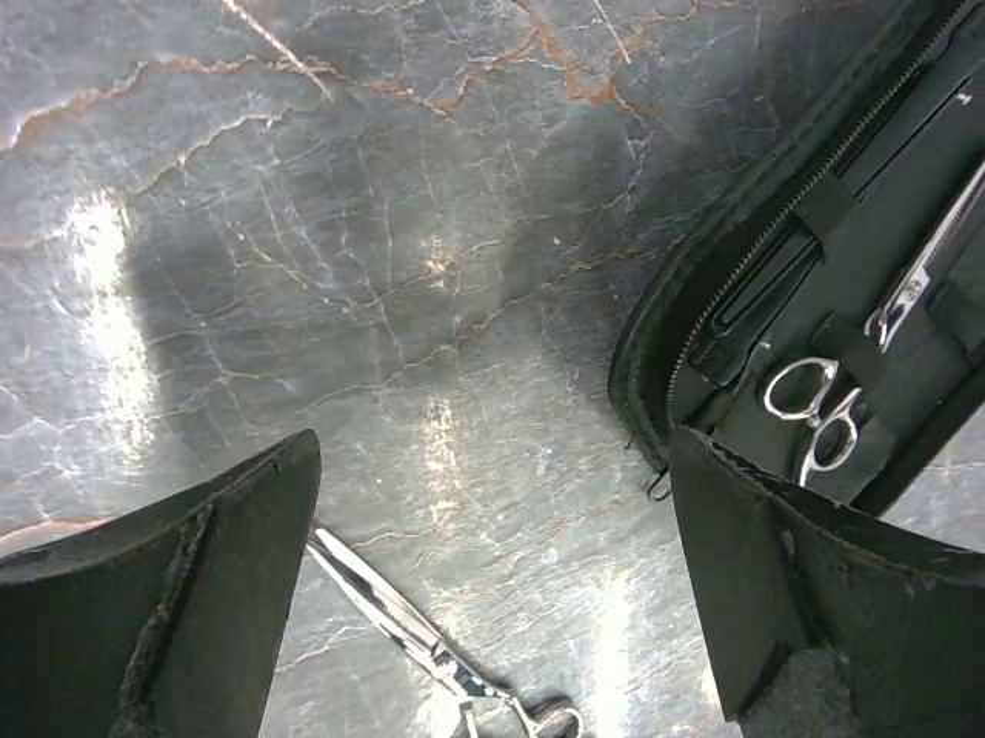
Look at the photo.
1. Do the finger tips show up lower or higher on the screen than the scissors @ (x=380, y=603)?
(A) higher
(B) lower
A
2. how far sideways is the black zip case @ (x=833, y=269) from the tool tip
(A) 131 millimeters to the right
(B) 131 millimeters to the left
A
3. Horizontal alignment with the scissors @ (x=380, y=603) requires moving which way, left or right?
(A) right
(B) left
B
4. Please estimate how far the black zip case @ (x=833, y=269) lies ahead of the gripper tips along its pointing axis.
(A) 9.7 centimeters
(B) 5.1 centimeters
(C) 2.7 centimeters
A
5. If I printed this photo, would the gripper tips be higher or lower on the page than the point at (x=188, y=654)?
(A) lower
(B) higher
B
